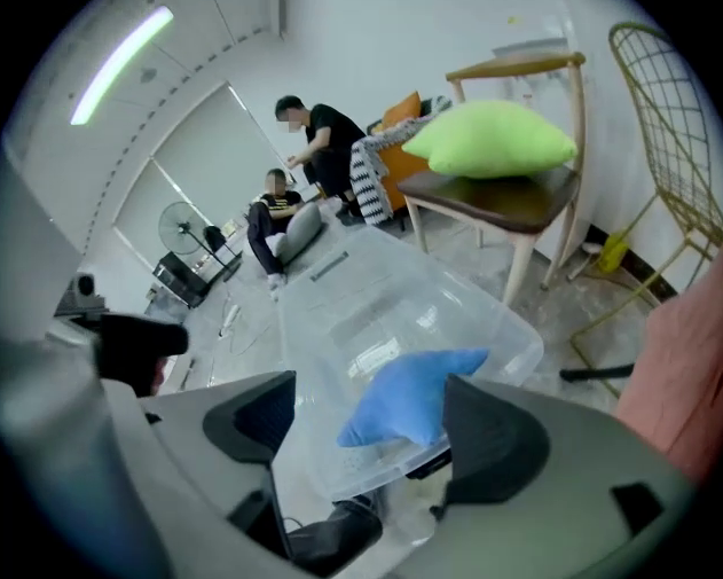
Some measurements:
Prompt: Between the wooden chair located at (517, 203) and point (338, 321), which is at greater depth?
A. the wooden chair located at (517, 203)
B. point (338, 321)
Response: B.

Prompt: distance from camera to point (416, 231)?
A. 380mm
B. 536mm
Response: B.

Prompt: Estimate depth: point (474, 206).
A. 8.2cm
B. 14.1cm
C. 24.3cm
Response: C.

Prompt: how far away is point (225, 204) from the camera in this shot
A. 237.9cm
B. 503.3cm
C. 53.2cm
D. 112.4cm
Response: A.

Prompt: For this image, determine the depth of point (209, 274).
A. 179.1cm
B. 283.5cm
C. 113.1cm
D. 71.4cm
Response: B.

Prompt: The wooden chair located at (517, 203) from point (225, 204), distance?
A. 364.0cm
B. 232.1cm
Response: A.

